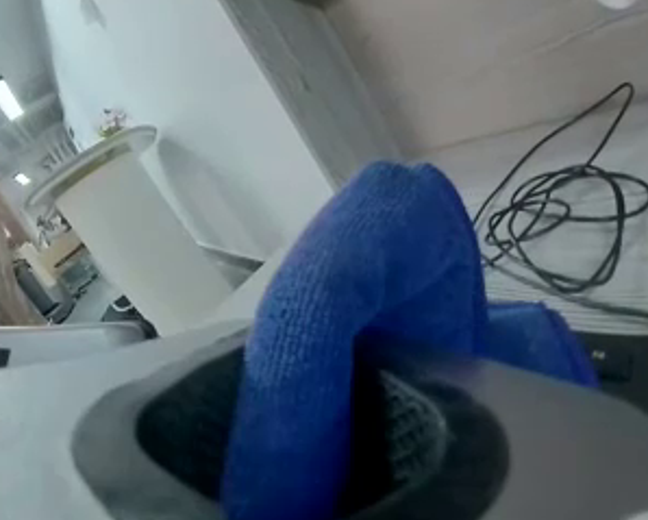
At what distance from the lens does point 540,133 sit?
0.287 metres

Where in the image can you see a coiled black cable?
[570,205]

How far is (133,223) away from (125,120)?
1.732ft

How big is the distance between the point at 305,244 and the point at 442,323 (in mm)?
55

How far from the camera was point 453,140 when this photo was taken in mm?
381

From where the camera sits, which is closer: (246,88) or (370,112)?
(370,112)

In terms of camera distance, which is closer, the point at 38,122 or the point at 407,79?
the point at 407,79

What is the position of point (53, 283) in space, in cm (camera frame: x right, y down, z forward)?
(-118.7, 18.1, 123.6)

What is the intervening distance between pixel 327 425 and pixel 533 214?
0.660 feet

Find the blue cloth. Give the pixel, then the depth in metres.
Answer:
[351,281], 0.086 metres

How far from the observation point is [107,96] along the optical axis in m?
1.421

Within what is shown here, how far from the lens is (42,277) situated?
47.54 inches

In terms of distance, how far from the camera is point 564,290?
6.40 inches

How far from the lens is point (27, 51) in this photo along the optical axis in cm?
204.8

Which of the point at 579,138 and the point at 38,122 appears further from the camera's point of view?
the point at 38,122

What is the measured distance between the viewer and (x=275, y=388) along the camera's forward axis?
0.256 feet

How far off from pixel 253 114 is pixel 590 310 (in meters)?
0.735

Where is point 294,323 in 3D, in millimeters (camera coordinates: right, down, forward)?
(-7, 15, 80)

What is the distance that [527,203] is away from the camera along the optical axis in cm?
21.1
